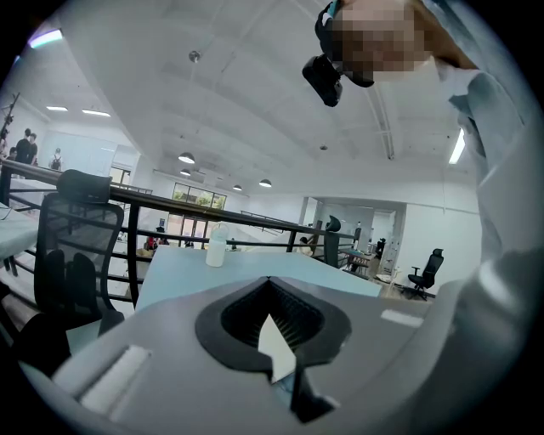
Q: Are the camera and pixel (345, 184) separated by more than 6 m? True or false?
A: false
Q: Let me know the depth of pixel (210, 214). Answer in m. Leave out the unit.
A: 0.82
Q: Give me the range from the camera to pixel (349, 215). Answer in m. Leave out the unit.
A: 4.62
Q: How much is the distance from pixel (349, 215) to pixel (320, 178) (m)? Leave out the unit.
A: 1.90
Q: what is distance of pixel (320, 178) to the camera
Answer in m. Leave out the unit.
A: 4.43
